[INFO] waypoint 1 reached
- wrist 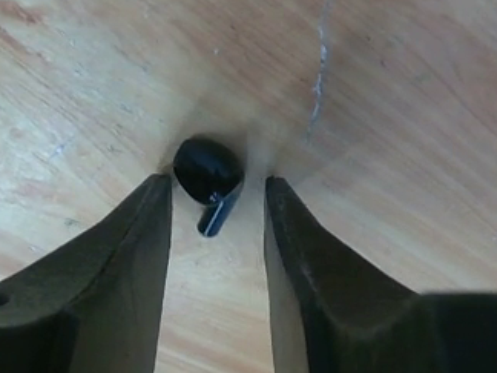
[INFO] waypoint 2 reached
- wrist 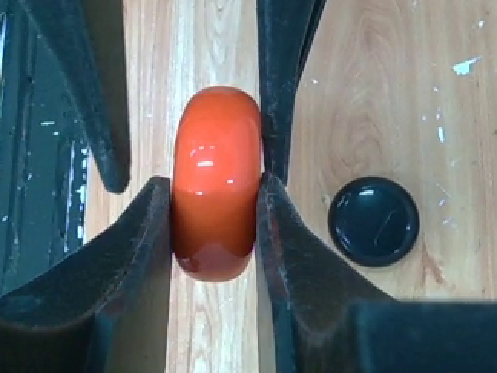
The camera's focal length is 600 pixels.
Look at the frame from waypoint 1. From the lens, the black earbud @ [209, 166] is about 141 mm away.
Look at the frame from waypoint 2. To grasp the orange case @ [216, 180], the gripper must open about 20 mm.
